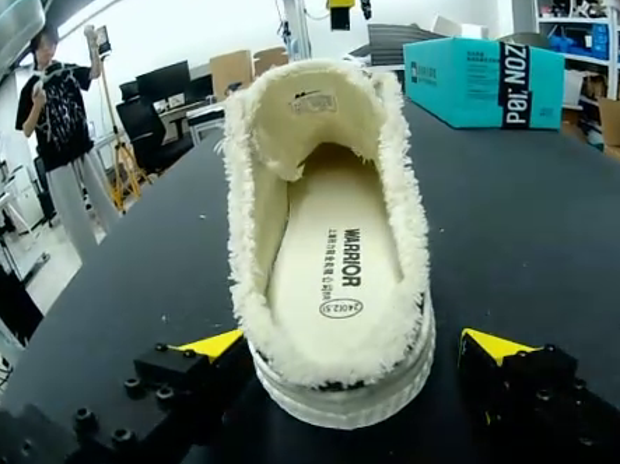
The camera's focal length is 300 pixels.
Input: Can you tell if pixel (216, 136) is closer to the camera than pixel (319, 44)? Write 1 for yes and 0 for no.
Output: 1
Input: Give me the range from the camera to pixel (234, 9). (Unit: mm)
Output: 2530 mm.
Input: More than 200 mm between the camera and pixel (417, 119)? Write 1 for yes and 0 for no.
Output: 1
Input: From the camera, how far is pixel (174, 38), in mm?
Output: 2664 mm.
Input: What is the true 3D distance from pixel (234, 9) to pixel (144, 242), in mm?
Output: 3459 mm.
Input: Is pixel (251, 452) farther from the camera than pixel (144, 242)? Write 1 for yes and 0 for no.
Output: 0
Input: Please compute the straight-line distance between pixel (251, 452) and pixel (417, 119). (Unit: mm)
Output: 515 mm.
